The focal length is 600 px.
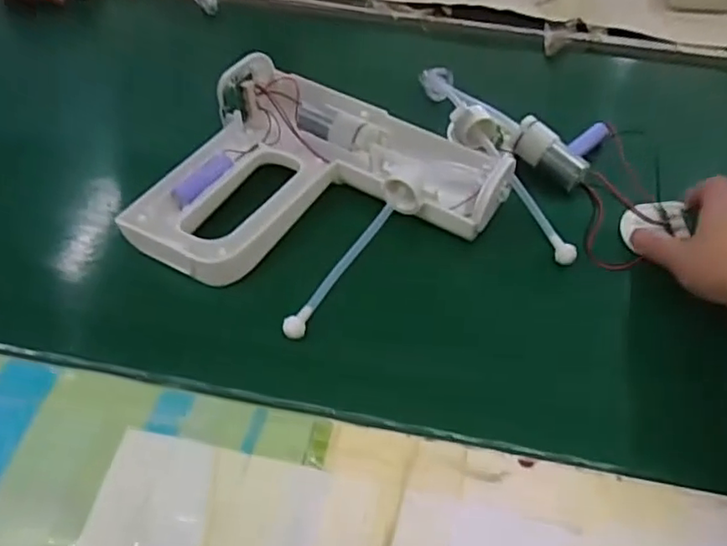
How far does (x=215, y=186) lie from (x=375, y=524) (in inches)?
10.01

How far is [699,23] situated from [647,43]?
67 millimetres

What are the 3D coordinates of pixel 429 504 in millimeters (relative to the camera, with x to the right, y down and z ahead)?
(33, 117, 289)

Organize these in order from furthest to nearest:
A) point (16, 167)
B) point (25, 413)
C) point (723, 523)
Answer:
point (16, 167), point (25, 413), point (723, 523)

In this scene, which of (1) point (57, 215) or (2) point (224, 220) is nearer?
(2) point (224, 220)

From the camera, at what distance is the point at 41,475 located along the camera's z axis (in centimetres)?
29.5

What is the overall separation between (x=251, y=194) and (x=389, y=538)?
0.852 ft

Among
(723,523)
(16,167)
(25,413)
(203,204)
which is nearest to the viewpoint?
(723,523)

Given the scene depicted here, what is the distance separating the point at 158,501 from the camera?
11.29 inches

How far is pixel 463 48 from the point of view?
57.6 cm

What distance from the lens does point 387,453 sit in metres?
0.308

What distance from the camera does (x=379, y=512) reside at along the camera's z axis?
0.287m

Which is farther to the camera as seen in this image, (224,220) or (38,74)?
(38,74)

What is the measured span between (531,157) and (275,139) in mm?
192

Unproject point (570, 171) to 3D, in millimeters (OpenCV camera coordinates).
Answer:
(148, -71, 440)

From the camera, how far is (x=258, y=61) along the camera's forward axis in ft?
1.542

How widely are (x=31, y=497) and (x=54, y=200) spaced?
0.636m

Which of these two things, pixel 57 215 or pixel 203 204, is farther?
pixel 57 215

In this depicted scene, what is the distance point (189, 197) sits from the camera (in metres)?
0.412

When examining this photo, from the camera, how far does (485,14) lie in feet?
1.869

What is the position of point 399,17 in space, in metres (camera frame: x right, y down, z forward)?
(0.033, -0.231, 0.582)

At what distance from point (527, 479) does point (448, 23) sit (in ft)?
1.410

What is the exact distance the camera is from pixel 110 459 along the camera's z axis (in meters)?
0.300
